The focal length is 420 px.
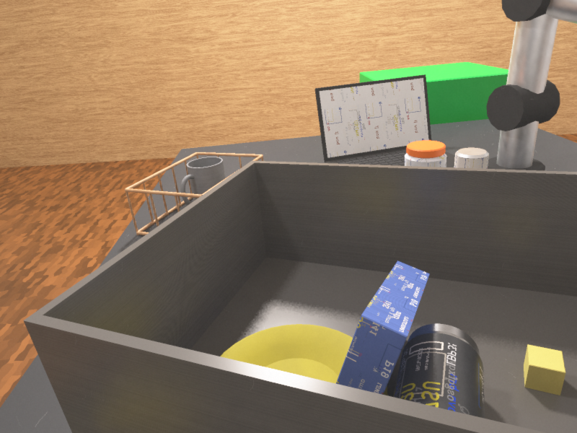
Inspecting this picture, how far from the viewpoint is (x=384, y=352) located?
13.17 inches

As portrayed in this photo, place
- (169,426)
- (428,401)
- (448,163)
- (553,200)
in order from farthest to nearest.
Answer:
(448,163)
(553,200)
(428,401)
(169,426)

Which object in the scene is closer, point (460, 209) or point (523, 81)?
point (460, 209)

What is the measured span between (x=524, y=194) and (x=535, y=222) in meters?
0.041

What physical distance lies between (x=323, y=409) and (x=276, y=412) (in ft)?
0.109

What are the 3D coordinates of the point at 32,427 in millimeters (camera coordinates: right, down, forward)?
(-267, 220, 440)

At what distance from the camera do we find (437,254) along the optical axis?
0.597 m

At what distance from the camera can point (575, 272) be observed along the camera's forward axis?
1.765ft

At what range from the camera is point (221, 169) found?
0.903m

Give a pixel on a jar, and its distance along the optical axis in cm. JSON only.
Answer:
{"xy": [442, 370], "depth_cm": 36.0}

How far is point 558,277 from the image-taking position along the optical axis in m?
0.548

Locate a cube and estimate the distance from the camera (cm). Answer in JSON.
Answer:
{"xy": [544, 369], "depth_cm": 41.1}

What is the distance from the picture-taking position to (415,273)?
0.470 m

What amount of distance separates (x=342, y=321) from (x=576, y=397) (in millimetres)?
253

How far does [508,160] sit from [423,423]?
2.708ft

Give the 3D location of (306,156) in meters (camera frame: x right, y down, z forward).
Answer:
(0.054, -0.177, 1.237)

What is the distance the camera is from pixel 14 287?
2.060 meters

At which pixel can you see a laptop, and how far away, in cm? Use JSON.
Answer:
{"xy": [373, 120], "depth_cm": 114.7}

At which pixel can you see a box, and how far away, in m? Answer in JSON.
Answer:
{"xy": [383, 330], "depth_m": 0.332}

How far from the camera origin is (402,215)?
592mm

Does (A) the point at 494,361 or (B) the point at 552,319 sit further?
(B) the point at 552,319
